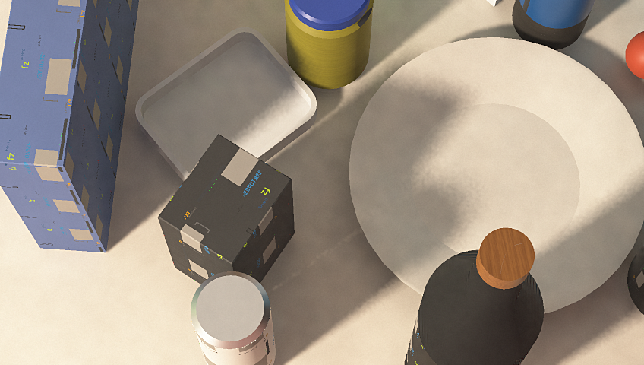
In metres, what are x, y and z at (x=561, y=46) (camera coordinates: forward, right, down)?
(1.109, 0.195, -0.111)

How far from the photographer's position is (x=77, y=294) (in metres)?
1.042

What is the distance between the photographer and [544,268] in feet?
3.418

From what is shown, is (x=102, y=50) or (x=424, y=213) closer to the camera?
(x=102, y=50)

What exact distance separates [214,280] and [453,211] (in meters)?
0.236

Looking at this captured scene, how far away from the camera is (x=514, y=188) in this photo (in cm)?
106.9

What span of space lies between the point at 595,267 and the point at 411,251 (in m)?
0.140

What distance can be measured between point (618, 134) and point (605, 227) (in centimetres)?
7.7

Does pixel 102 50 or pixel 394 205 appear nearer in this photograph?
pixel 102 50

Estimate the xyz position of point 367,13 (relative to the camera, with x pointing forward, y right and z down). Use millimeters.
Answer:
(1014, 34, -126)

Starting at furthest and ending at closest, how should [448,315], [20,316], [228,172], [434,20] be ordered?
[434,20] > [20,316] > [228,172] > [448,315]

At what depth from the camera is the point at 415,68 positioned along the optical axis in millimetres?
1084

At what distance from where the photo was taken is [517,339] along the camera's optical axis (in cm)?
82.3

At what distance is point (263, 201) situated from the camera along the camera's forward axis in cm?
93.8

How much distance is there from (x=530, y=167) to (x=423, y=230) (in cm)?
10.0

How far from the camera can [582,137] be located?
1079 millimetres

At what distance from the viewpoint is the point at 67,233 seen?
39.90 inches

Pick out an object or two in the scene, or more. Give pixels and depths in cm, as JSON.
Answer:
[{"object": "plate", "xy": [499, 164], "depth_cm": 107.6}, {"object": "tray", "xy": [227, 103], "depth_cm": 109.4}]
